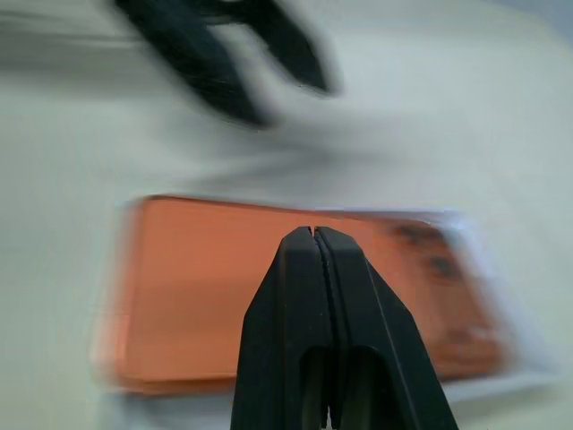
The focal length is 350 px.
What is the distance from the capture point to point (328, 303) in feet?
0.21

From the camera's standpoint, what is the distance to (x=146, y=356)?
0.288ft

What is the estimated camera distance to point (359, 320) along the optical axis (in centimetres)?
6.1

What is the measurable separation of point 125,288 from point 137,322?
11 millimetres

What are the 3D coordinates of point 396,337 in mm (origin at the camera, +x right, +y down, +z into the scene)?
(20, 21, 60)

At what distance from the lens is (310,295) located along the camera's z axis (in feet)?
0.21

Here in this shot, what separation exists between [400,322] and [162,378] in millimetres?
59

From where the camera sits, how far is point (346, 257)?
7.3cm

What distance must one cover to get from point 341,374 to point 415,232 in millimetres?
106

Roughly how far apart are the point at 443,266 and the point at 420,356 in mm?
96

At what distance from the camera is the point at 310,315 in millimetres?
61

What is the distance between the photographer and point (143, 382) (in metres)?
0.09

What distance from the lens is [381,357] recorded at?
0.06 metres

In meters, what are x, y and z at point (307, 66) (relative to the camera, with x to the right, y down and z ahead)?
(0.014, -0.080, 0.191)

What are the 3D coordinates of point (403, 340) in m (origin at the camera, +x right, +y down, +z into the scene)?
(0.021, 0.022, 0.060)

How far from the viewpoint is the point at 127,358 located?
0.09 meters

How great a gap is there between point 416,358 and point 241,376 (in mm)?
29
